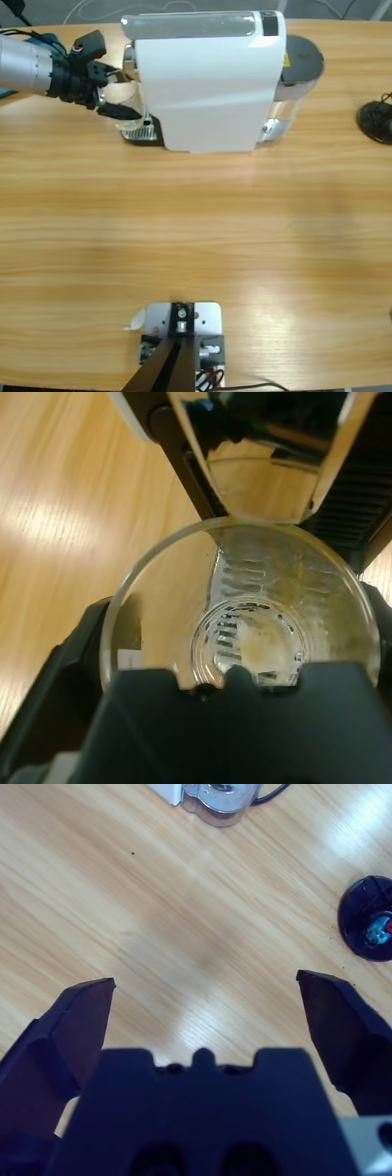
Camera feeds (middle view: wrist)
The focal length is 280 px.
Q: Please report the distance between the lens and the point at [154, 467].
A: 24.0 cm
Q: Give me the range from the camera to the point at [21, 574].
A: 24.7 cm
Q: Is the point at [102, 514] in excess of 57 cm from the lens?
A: No
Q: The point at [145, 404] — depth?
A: 7.3 cm
